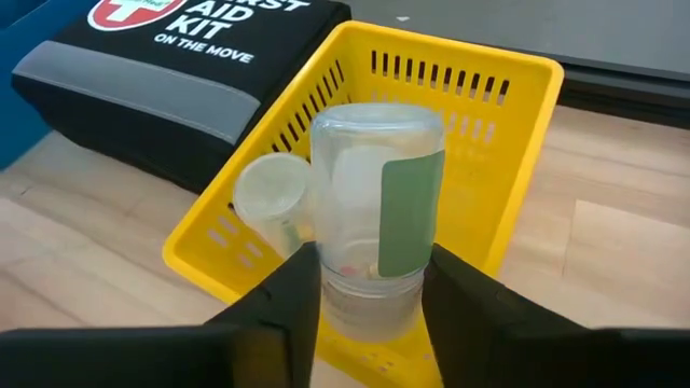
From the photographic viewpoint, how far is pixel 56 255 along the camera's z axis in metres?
0.21

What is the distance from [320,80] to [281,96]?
2.7cm

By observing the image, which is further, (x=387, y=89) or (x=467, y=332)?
(x=387, y=89)

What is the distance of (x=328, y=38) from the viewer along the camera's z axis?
183mm

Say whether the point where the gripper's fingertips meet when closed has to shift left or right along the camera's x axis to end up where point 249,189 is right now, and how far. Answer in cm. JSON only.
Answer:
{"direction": "left", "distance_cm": 4.6}

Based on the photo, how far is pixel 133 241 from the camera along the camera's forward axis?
8.22 inches

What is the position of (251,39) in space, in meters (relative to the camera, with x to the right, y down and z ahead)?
(-0.047, -0.082, 0.183)

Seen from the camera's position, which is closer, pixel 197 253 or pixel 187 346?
pixel 187 346

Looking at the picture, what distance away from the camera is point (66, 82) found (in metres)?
0.19

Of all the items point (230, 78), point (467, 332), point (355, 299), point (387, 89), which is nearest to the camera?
point (467, 332)

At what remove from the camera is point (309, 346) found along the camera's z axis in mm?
85

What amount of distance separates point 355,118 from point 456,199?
0.13 m

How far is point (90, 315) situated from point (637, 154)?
31.0 centimetres

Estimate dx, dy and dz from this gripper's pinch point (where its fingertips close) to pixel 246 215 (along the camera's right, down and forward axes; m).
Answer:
(-0.046, -0.012, 0.021)

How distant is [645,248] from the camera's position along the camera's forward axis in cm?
16.5

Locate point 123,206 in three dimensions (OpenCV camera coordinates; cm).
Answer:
(-14.0, 0.6, 22.4)

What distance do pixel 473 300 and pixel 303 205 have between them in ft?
0.24

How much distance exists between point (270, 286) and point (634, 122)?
8.99 inches

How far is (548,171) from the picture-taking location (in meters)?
0.19

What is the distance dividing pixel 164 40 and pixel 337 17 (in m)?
0.10

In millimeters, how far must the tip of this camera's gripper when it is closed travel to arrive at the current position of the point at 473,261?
87

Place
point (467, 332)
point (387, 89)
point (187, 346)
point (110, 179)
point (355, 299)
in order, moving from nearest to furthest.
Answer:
1. point (187, 346)
2. point (467, 332)
3. point (355, 299)
4. point (387, 89)
5. point (110, 179)

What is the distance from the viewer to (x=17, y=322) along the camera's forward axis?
0.632 ft

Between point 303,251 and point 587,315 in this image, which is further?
point 587,315

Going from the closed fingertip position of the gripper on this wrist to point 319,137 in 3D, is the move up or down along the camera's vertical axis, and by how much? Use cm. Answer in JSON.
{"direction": "up", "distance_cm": 3.2}

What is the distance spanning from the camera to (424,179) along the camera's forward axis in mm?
78

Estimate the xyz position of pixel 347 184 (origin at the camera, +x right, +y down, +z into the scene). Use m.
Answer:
(0.001, -0.003, 0.078)
